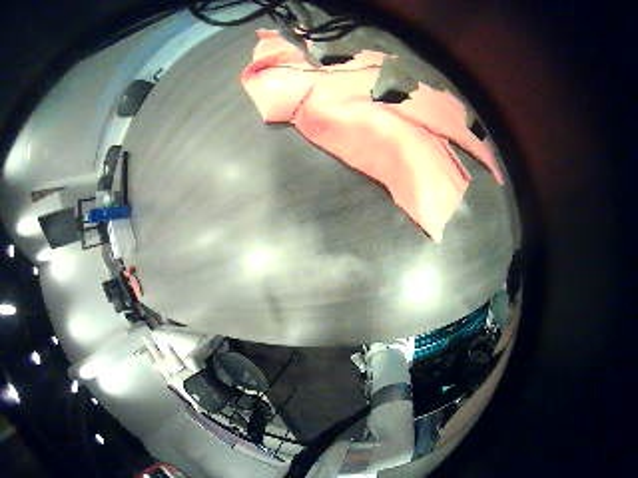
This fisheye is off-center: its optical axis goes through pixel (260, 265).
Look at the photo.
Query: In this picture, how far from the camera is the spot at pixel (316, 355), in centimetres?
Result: Maybe 119.9 cm.
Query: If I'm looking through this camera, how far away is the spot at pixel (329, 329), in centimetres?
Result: Estimated at 24.8 cm.
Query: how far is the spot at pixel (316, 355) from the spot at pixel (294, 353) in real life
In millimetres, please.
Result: The distance is about 214 mm.
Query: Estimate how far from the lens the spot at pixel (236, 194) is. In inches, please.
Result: It's roughly 10.6 in from the lens.
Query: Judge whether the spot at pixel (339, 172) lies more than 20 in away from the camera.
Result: no
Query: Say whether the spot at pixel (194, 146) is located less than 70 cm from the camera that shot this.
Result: yes
